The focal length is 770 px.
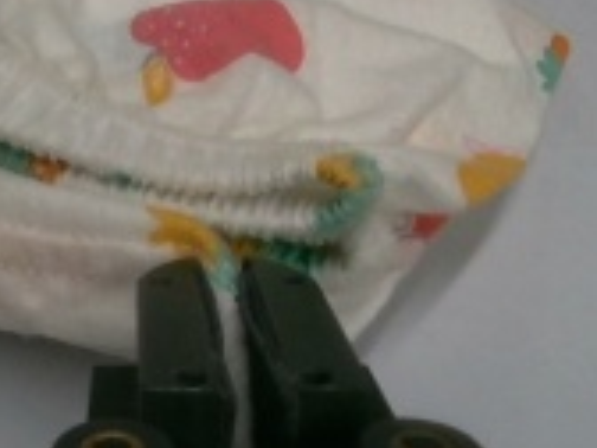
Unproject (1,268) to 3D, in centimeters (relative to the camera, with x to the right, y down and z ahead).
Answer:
(-4.1, 0.6, 10.0)

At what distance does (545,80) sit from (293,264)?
0.293 ft

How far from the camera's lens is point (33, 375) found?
0.125 m

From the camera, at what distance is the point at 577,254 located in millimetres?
176

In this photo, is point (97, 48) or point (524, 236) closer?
point (97, 48)

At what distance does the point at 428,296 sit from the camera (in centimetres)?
15.8

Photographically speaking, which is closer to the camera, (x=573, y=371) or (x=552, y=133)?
(x=573, y=371)

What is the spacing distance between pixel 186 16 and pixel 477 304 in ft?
0.261

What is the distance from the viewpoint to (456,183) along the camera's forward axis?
0.128m

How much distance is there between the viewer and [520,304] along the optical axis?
164 mm

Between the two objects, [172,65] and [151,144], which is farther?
[172,65]

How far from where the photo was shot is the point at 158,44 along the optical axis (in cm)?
13.8

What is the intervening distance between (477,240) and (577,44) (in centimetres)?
7.2

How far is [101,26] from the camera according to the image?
0.143 meters

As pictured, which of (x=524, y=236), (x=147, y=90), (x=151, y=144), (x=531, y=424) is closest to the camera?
(x=151, y=144)

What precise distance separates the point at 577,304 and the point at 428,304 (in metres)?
0.032

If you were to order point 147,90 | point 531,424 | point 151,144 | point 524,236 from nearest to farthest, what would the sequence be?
point 151,144 → point 147,90 → point 531,424 → point 524,236

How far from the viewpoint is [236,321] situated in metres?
0.097

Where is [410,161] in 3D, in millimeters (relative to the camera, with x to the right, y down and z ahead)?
(15, -9, 118)

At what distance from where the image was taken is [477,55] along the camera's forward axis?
6.83 inches

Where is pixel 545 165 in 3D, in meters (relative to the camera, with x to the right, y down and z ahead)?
(0.053, -0.012, 0.187)

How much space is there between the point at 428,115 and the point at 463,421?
56 mm

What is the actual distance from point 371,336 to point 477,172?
0.035m
